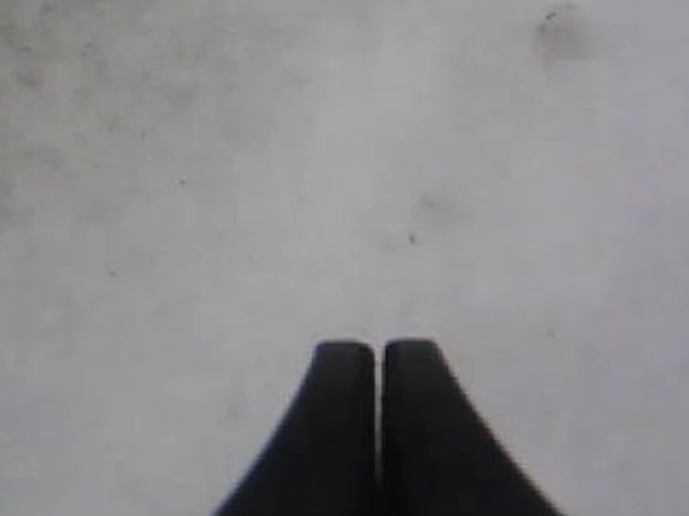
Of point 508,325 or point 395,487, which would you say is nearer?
point 395,487

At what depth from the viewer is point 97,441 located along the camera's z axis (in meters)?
0.255

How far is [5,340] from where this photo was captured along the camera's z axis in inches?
10.64

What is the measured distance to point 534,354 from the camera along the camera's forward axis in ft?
0.806

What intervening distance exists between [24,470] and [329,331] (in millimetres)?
78

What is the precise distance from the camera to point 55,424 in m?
0.259

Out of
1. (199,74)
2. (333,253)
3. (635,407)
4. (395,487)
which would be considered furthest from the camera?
(199,74)

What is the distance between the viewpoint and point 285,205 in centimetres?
27.3

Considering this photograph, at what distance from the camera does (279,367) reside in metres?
0.255

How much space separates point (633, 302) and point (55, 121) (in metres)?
0.167

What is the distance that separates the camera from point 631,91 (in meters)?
0.270

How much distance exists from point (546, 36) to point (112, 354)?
144mm

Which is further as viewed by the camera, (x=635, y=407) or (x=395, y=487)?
(x=635, y=407)

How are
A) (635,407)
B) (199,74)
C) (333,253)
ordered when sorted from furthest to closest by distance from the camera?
(199,74), (333,253), (635,407)

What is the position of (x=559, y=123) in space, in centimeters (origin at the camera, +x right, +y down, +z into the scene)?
(5.7, -3.6, 27.0)

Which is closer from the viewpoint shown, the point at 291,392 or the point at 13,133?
the point at 291,392

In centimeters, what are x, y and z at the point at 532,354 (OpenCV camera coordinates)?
(4.4, 2.3, 24.6)

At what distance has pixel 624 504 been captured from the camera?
0.751ft

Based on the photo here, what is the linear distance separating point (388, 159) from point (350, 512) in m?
0.196

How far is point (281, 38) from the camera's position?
0.973 feet

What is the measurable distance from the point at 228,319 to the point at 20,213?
6.9 cm

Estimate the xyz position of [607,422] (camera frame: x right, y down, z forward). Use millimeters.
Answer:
(59, 36, 236)

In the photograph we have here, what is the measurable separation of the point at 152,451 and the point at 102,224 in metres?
0.064
